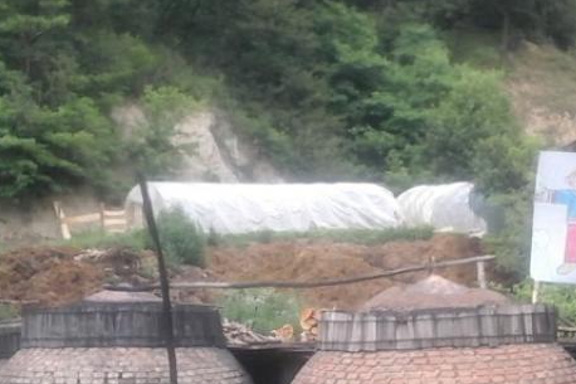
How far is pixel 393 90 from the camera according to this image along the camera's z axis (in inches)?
1688

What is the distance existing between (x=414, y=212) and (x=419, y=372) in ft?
84.2

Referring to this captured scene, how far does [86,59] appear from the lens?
1443 inches

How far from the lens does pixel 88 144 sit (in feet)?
108

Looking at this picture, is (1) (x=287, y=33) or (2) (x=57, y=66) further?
(1) (x=287, y=33)

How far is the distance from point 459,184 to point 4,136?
12934mm

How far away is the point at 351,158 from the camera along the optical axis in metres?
40.9

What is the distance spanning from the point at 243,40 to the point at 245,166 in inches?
209

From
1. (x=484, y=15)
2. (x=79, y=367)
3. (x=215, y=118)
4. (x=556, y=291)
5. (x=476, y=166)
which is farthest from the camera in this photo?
(x=484, y=15)

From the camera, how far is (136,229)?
28.2 meters

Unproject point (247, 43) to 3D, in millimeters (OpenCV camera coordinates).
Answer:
(-1473, -5310, 41867)

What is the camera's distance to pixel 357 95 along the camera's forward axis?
1691 inches

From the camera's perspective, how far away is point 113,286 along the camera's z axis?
1301 centimetres

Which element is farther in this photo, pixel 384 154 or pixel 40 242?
pixel 384 154

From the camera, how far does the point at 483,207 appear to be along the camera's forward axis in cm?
2953

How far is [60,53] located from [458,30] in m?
19.2

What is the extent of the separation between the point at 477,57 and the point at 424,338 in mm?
39297

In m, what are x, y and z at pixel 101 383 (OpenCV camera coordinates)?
(-1.83, 1.87, 11.22)

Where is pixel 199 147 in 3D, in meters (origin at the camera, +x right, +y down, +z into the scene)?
(-2.84, -1.40, 37.15)

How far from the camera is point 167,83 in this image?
38.8 m

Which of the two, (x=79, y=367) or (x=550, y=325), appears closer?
(x=550, y=325)

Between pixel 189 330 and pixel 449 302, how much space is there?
11.7 feet

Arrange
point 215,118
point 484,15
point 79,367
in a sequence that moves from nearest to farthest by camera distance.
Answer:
1. point 79,367
2. point 215,118
3. point 484,15
